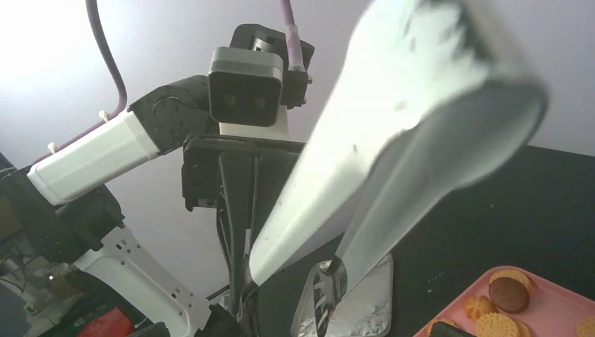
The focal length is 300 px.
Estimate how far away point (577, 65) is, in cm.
52.0
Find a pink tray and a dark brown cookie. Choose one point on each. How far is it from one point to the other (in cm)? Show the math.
Pink tray: at (558, 308), depth ~ 37.4 cm
Dark brown cookie: at (509, 294), depth ~ 39.5 cm
Gap across the image ~ 4.7 cm
Depth gap = 39.5 - 37.4 = 2.1 cm
Total distance = sqrt(gap across the image**2 + depth gap**2) = sqrt(4.7**2 + 2.1**2) = 5.1 cm
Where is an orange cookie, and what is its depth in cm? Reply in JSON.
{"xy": [495, 324], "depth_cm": 37.8}
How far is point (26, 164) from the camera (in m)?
0.652
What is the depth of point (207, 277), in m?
0.797
